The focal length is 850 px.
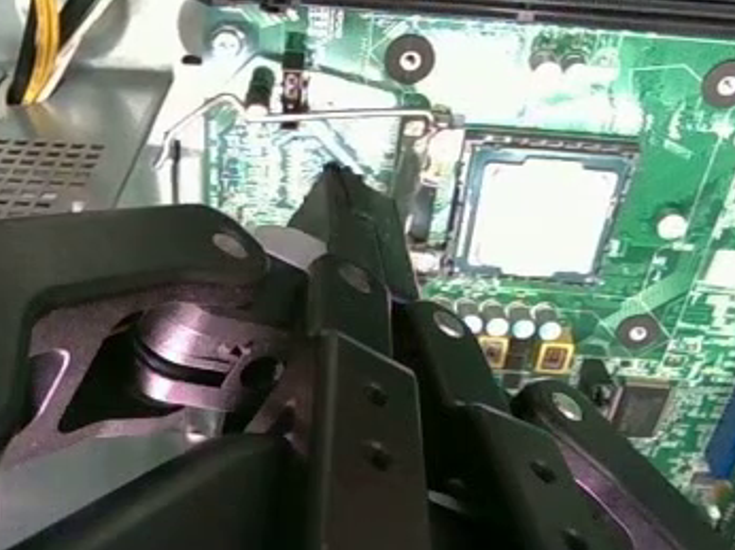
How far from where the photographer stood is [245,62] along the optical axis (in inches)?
7.91

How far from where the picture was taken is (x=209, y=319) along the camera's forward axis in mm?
109

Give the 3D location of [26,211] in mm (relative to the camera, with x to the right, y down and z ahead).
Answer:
(-64, -12, 154)

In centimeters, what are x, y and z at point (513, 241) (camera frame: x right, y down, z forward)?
(3.7, -0.9, 22.4)

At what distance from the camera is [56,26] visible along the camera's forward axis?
172 mm

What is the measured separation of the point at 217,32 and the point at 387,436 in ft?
0.44

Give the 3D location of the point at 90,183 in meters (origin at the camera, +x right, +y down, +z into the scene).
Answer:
(-0.056, -0.018, 0.165)

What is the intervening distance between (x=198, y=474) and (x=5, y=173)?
10.9 cm

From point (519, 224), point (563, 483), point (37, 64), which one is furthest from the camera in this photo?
point (519, 224)

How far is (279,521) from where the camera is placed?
0.263 ft

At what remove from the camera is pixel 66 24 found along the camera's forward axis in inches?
7.16

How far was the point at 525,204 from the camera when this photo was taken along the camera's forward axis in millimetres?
218

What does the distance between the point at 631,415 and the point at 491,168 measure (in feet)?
0.33

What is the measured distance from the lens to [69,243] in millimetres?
95

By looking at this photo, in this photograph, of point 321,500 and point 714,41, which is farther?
point 714,41

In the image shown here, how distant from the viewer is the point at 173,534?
0.240ft

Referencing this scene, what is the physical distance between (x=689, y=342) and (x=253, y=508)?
19.9cm

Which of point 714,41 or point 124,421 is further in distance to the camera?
point 714,41

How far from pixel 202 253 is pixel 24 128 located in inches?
3.82

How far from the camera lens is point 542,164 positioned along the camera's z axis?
0.21m

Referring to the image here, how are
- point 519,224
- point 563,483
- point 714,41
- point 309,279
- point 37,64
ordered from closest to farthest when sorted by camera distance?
point 563,483 < point 309,279 < point 37,64 < point 714,41 < point 519,224

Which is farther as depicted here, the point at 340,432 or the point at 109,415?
the point at 109,415

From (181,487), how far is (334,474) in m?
0.01
